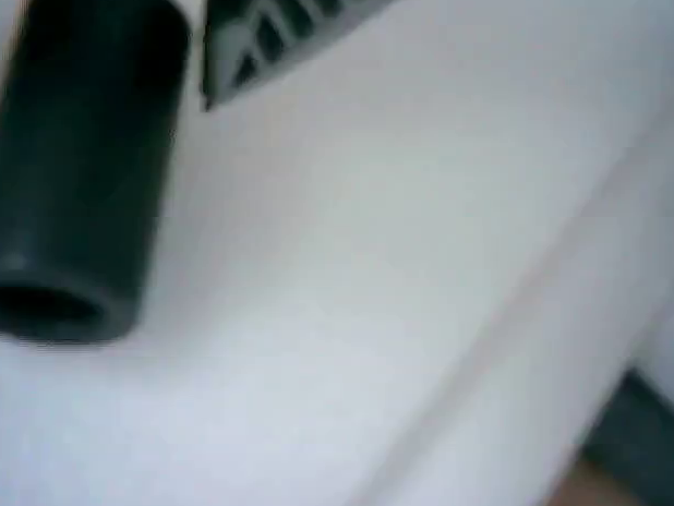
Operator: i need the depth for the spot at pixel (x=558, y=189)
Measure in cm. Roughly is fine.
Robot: Its depth is about 14 centimeters.
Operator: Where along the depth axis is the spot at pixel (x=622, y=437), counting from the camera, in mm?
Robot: I'd estimate 178 millimeters.
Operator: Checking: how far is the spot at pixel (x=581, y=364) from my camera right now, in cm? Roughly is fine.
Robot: Looks like 17 centimeters.
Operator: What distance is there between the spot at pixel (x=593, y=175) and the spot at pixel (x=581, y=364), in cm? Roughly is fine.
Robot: I'd say 7 centimeters.
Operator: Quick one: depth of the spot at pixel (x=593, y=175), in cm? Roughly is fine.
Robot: Roughly 14 centimeters.
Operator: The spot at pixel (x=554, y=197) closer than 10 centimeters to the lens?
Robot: No
